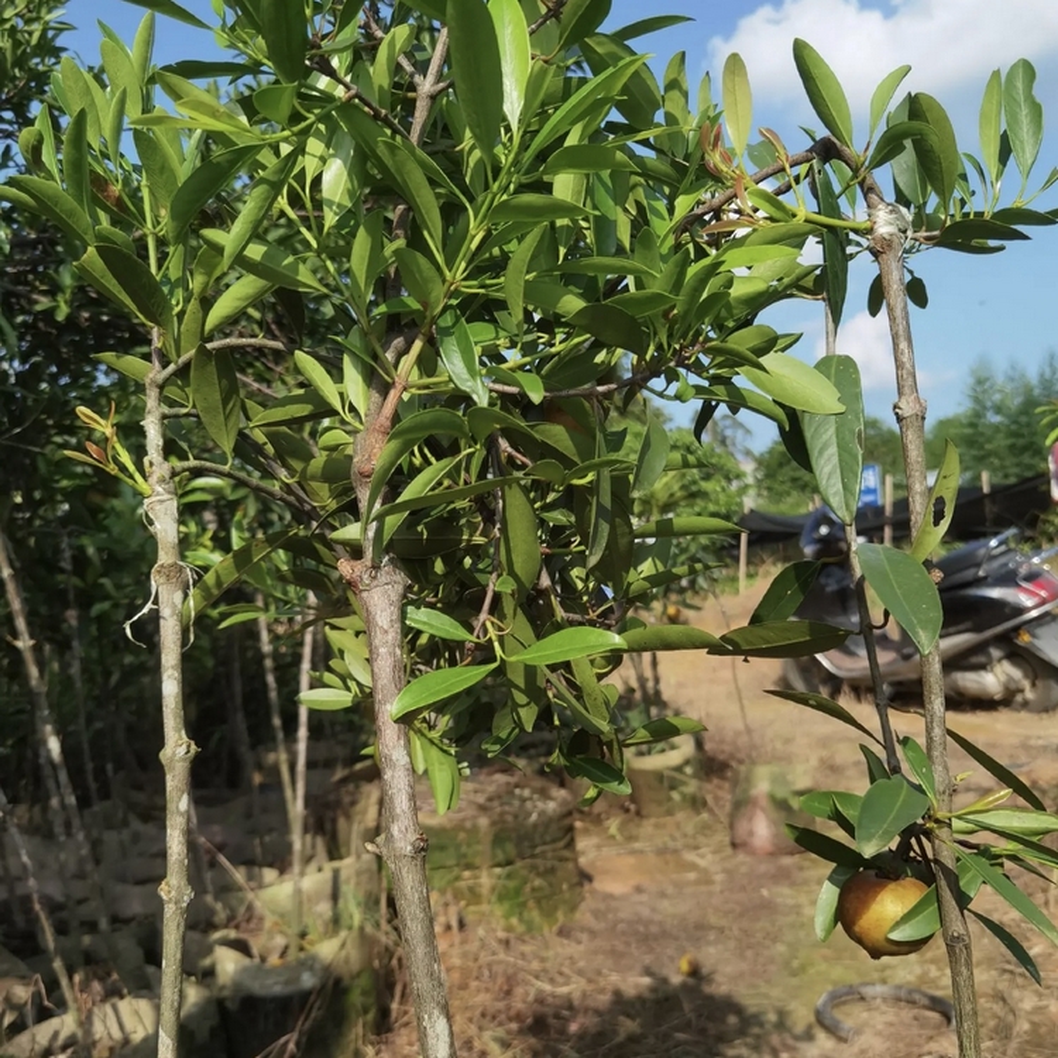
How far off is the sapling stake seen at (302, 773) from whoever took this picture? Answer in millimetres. 3394 millimetres.
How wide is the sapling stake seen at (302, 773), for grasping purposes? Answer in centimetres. 2.6 centimetres.
